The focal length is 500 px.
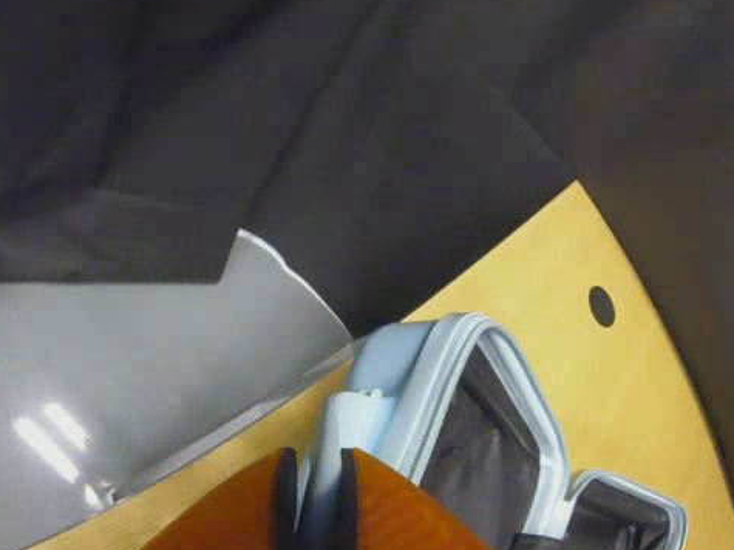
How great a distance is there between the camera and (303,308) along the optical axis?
1.175 meters

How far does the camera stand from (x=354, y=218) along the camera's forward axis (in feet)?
2.932

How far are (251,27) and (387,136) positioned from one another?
0.299 metres

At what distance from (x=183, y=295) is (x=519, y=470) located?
893mm

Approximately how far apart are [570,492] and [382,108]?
2.055ft

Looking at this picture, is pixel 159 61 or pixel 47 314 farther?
pixel 47 314

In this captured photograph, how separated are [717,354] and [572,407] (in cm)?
30.2

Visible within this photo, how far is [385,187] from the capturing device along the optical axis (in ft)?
2.654

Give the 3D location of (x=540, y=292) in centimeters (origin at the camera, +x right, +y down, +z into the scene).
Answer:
(17.4, 2.1, 47.4)

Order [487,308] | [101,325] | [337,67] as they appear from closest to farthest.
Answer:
[487,308] → [337,67] → [101,325]

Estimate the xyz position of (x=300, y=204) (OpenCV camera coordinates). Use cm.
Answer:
(-12.8, -15.5, 94.1)

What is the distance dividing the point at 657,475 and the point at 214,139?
2.607 feet

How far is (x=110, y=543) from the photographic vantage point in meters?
0.192

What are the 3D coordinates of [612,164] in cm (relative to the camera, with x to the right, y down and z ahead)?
(31.6, -15.6, 56.3)

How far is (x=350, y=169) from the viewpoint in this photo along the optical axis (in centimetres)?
82.3

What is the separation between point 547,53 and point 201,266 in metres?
0.802

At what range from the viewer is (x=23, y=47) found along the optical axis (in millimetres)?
349

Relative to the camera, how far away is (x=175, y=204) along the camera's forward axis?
2.626ft

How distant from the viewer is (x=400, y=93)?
2.221 ft

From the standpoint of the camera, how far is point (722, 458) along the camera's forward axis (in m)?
0.592

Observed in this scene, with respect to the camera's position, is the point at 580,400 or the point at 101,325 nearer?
the point at 580,400

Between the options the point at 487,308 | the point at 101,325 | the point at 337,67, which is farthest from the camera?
the point at 101,325
